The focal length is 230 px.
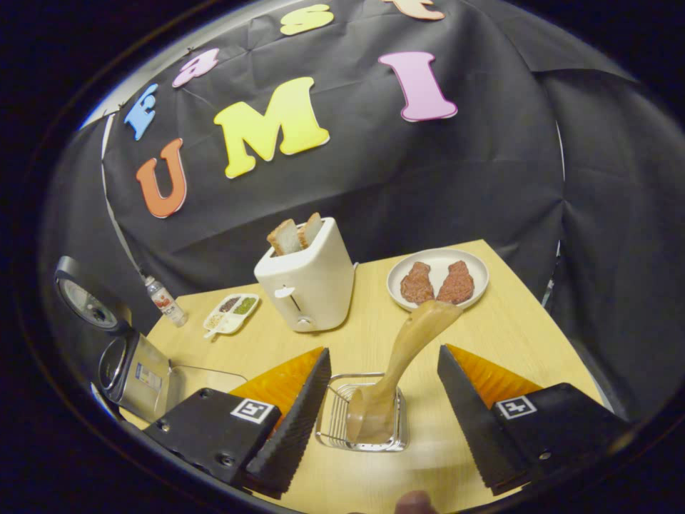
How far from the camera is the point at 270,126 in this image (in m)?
0.589

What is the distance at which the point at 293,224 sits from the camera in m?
0.493

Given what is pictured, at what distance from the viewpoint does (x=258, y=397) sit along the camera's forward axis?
8.2cm

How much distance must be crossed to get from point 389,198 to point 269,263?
42.7 cm

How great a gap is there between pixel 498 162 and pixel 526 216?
0.238 m

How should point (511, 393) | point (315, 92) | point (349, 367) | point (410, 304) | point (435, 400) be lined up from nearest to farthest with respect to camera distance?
1. point (511, 393)
2. point (435, 400)
3. point (349, 367)
4. point (410, 304)
5. point (315, 92)

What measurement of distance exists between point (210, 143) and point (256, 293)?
601mm

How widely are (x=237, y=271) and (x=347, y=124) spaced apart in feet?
2.205

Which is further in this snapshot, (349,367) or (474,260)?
(474,260)

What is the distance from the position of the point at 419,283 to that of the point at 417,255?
0.099 metres

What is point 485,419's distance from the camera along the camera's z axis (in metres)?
0.054

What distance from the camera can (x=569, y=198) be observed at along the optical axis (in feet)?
1.536

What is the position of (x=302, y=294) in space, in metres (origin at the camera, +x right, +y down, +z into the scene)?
(-0.065, 0.068, 0.366)

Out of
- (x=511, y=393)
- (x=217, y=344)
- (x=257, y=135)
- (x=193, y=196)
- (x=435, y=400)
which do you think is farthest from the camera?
(x=193, y=196)

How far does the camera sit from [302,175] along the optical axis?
25.31 inches

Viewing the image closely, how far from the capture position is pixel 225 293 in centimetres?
69.2

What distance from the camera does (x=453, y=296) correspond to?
357 mm

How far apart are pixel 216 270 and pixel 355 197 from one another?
0.610 meters

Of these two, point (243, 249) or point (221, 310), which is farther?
point (243, 249)

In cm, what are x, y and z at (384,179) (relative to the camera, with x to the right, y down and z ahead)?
(11.4, -25.4, 62.2)

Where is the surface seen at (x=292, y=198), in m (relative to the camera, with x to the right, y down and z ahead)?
(-0.158, -0.199, 0.674)

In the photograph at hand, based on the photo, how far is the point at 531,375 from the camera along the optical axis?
0.590 ft

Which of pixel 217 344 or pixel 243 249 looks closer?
pixel 217 344
